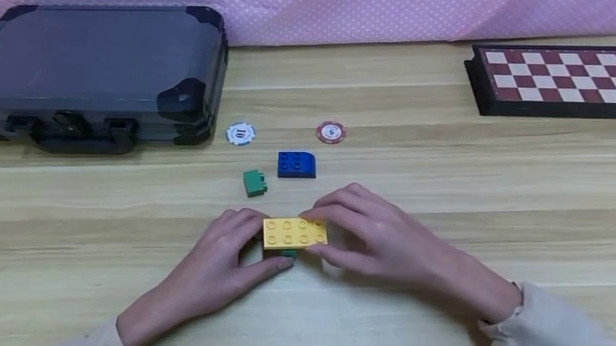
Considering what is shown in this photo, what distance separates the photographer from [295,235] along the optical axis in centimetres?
41.2

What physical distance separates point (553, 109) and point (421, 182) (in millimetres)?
226

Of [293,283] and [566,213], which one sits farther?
[566,213]

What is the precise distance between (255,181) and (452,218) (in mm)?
236

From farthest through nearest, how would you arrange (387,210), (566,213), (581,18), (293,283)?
(581,18), (566,213), (293,283), (387,210)

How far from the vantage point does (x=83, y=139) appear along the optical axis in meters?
0.484

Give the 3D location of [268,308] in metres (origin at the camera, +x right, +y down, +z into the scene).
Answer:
(-0.040, 0.151, 0.425)

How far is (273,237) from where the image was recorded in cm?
40.6

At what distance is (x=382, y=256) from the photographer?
0.376 meters

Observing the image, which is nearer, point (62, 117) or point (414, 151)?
point (62, 117)

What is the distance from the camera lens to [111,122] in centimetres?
45.9

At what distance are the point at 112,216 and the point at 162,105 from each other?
16.0cm

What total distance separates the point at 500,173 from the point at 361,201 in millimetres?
214

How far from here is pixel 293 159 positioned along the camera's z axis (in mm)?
499

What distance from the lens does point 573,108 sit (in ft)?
1.792

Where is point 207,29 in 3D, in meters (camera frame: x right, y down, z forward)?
(-0.135, -0.213, 0.506)

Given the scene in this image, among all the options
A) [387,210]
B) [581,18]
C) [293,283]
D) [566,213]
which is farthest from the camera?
[581,18]

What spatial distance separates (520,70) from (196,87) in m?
0.445

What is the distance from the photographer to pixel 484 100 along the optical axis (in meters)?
0.559

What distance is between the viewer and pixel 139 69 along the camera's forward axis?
0.465 m

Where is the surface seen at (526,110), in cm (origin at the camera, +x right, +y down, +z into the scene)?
(29.3, -9.4, 54.8)

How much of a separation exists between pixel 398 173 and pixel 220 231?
9.16 inches

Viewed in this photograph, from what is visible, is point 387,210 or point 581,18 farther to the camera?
point 581,18
